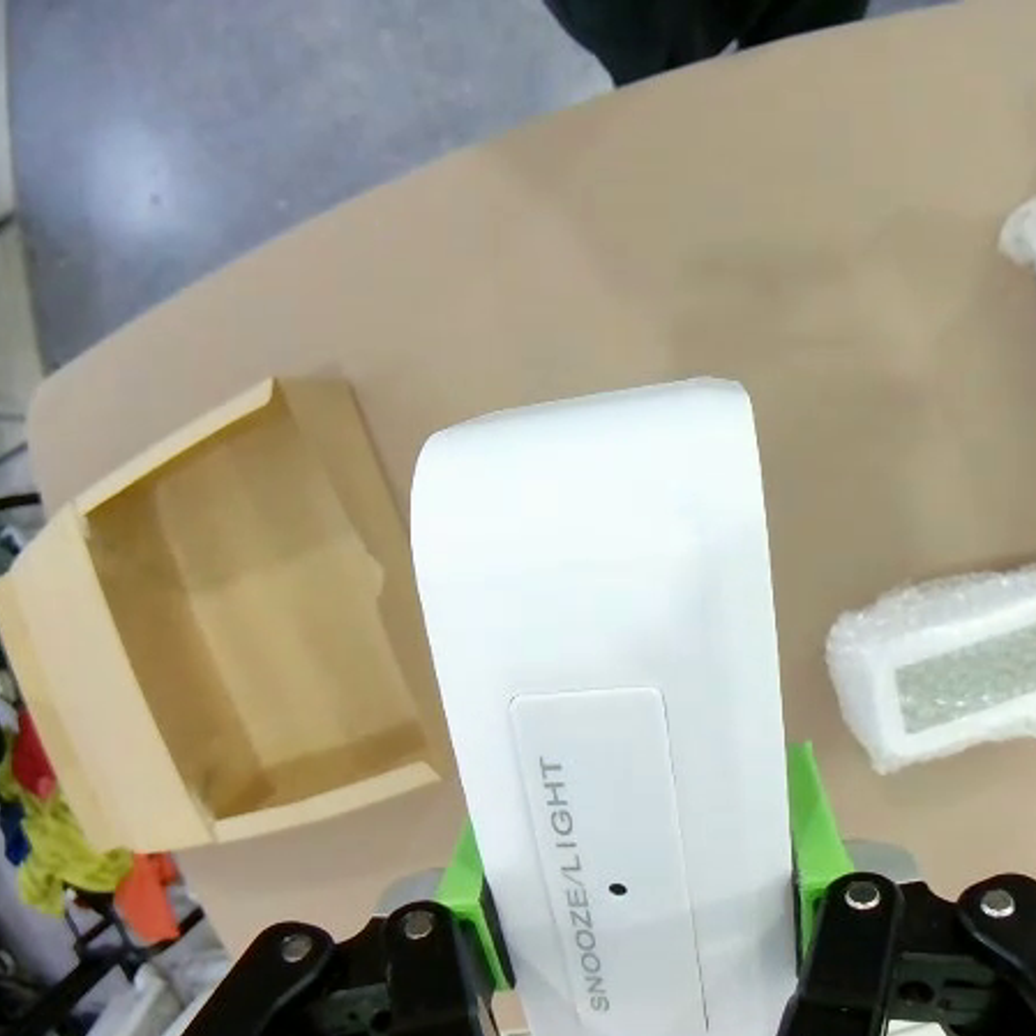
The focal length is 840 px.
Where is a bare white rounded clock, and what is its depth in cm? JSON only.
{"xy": [587, 601], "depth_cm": 10.3}
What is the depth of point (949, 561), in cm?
48.6
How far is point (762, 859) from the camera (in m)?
0.11
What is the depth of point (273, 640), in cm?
54.5
